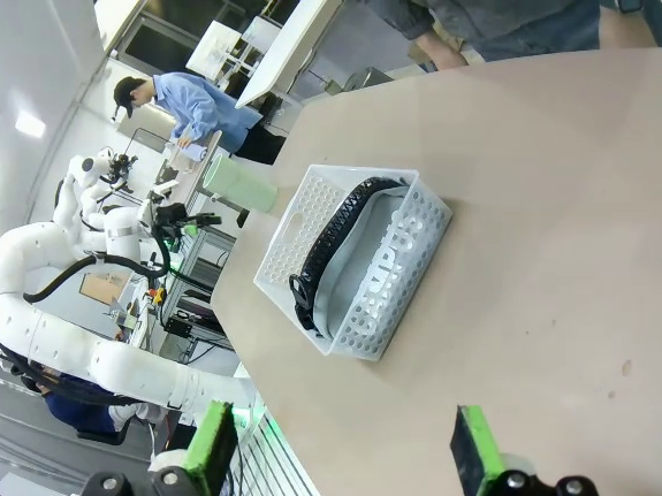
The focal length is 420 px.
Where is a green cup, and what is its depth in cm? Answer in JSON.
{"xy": [229, 181], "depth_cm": 88.8}
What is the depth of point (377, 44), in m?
2.690
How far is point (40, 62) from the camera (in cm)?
262.8
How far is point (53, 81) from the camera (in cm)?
313.0
